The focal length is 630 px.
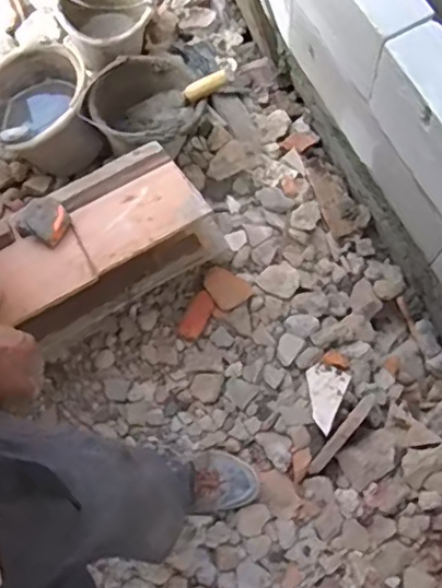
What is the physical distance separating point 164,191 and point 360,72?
1.430 feet

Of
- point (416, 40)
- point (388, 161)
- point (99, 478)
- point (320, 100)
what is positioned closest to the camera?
point (99, 478)

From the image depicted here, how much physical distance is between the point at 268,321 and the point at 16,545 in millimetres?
961

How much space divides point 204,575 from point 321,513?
10.82 inches

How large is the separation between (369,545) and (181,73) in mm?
1126

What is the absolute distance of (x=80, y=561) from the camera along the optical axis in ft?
2.12

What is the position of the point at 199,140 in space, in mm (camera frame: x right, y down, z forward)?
(-53, -381, 1559)

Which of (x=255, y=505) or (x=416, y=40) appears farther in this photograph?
(x=255, y=505)

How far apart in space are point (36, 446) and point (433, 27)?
923 millimetres

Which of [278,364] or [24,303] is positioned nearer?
[24,303]

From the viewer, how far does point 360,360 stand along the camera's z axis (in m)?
1.42

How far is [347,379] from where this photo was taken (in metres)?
1.39

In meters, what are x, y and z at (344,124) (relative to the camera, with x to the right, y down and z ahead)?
(0.276, -0.381, 1.405)

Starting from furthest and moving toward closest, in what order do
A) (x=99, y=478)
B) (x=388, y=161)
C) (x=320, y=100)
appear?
(x=320, y=100), (x=388, y=161), (x=99, y=478)

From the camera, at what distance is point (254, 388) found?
1395 mm

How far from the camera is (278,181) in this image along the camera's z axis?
4.943 ft

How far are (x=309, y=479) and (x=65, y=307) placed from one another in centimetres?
62.6

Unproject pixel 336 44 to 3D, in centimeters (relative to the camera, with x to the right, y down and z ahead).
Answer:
(22.9, -49.5, 124.2)

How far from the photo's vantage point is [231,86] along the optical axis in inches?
63.17

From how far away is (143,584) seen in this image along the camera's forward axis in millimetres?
1312

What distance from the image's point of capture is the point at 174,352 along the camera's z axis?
141.7cm

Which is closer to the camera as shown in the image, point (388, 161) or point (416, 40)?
point (416, 40)

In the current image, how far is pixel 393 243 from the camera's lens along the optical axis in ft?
4.72
